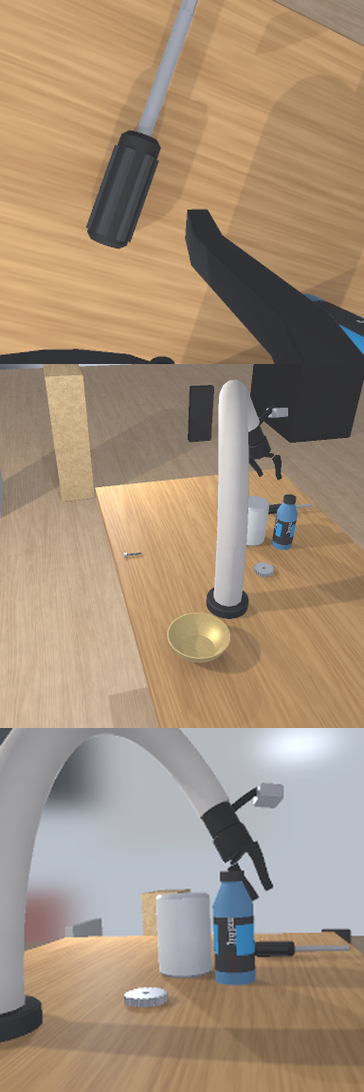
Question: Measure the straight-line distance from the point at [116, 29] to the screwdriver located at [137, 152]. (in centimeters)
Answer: 7.2 cm.

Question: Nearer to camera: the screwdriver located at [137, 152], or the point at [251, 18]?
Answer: The screwdriver located at [137, 152].

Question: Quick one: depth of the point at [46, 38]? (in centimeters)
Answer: 23.8 cm.

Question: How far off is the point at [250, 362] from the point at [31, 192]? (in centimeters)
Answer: 18.2 cm.

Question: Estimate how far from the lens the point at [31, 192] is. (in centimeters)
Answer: 24.0 cm.

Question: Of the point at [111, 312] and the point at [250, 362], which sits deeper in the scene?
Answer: The point at [250, 362].

